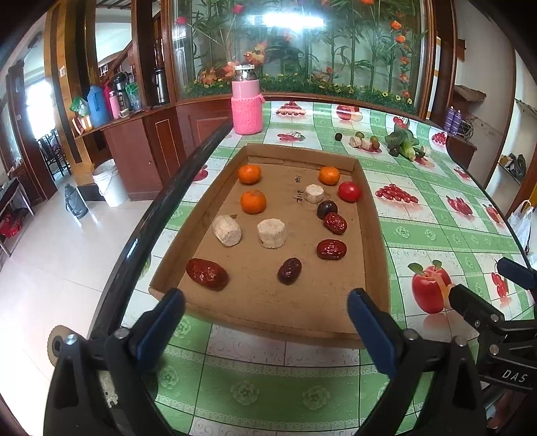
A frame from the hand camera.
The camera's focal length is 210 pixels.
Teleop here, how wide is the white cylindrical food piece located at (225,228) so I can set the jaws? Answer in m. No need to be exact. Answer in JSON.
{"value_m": 0.04}
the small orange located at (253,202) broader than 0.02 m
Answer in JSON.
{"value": true}
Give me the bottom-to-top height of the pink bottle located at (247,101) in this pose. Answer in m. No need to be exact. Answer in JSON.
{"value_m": 0.17}
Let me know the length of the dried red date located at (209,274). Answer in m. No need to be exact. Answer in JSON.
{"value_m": 0.04}
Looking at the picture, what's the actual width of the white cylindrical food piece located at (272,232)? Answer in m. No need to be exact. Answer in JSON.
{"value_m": 0.03}
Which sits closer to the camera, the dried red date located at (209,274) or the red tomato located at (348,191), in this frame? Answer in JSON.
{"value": "dried red date"}
